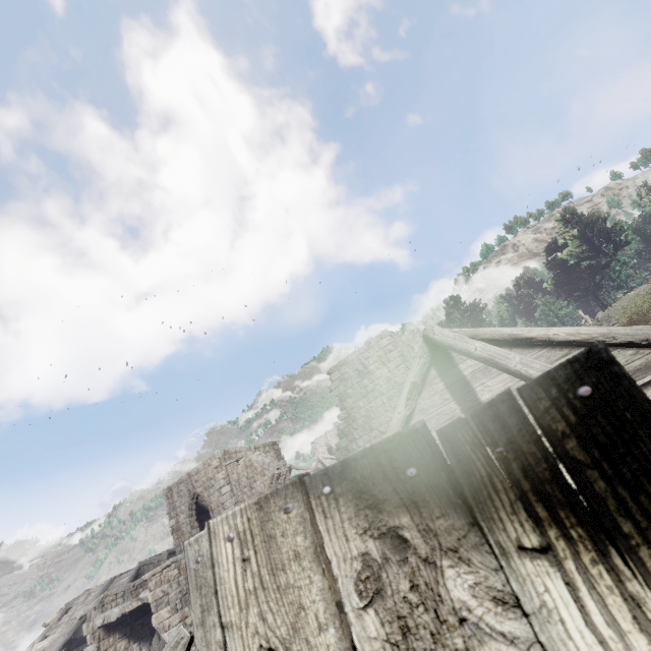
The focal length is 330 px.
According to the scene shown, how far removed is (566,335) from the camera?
7293 millimetres

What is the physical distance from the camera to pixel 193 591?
0.82 metres

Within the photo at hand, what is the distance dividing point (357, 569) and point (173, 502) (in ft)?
86.4

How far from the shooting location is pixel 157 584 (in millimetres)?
15094

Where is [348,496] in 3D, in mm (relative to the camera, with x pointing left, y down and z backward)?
(-40, 297, -563)

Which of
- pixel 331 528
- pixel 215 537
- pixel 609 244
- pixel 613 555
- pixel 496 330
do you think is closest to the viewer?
pixel 613 555

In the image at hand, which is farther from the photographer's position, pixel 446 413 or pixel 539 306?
pixel 539 306

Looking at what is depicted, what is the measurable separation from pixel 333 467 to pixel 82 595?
3746cm

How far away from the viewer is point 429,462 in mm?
527

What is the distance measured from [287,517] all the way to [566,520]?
0.43m

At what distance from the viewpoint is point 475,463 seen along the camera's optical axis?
48cm

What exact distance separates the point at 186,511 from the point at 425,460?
25478 mm

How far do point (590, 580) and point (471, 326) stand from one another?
62.6 m

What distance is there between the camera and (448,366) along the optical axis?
340 inches

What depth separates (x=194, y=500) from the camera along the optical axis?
69.4ft

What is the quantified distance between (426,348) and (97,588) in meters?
32.7

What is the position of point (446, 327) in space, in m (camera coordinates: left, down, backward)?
(-22.64, 0.29, -61.12)

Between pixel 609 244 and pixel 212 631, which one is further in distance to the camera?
pixel 609 244

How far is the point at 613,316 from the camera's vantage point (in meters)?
21.5

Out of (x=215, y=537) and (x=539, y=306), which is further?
(x=539, y=306)

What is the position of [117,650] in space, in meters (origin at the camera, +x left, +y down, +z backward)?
(9.66, 15.09, -15.12)

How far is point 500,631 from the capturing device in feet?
1.39

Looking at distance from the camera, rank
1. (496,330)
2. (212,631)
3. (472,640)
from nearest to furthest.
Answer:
1. (472,640)
2. (212,631)
3. (496,330)
